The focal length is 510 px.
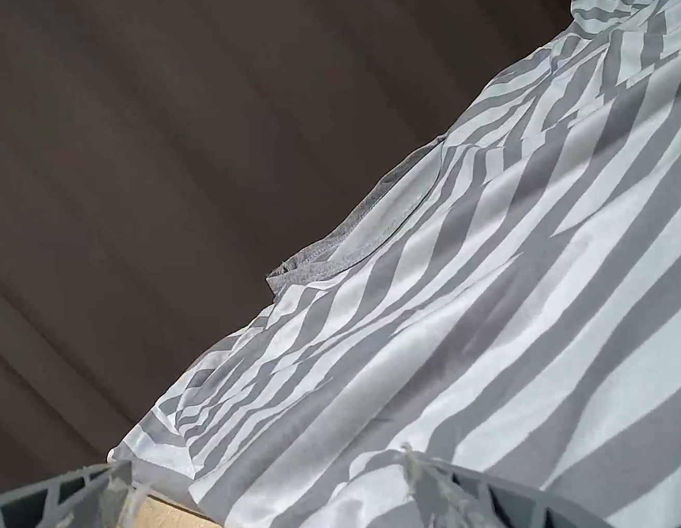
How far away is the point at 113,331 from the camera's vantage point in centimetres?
88.4

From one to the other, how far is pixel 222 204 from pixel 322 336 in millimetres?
780

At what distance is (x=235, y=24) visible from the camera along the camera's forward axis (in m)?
1.037

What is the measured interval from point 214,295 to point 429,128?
0.623 metres

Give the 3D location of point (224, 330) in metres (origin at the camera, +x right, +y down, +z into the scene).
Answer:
(-0.228, 0.128, 0.986)

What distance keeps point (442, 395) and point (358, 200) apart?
0.988 m

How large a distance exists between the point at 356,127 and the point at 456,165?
0.784 m

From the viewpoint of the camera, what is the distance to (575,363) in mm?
138

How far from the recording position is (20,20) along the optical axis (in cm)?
86.8

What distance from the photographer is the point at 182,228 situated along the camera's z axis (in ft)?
3.183

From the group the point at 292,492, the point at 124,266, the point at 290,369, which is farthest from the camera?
the point at 124,266

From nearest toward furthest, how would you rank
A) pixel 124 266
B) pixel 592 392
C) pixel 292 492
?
1. pixel 592 392
2. pixel 292 492
3. pixel 124 266

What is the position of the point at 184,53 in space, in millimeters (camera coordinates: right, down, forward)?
(-305, -425, 997)

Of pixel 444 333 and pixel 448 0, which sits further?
pixel 448 0

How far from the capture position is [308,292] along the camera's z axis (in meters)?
0.363

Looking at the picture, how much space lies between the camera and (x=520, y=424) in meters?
0.134

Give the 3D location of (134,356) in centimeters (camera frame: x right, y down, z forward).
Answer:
(-38.4, 16.8, 89.5)

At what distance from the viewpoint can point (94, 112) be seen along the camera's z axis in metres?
0.917

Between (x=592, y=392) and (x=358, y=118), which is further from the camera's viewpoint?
(x=358, y=118)

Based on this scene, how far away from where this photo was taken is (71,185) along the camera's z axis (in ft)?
2.901

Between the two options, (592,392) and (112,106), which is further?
(112,106)

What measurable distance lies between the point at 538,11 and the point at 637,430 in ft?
4.830

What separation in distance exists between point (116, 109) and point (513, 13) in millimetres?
984
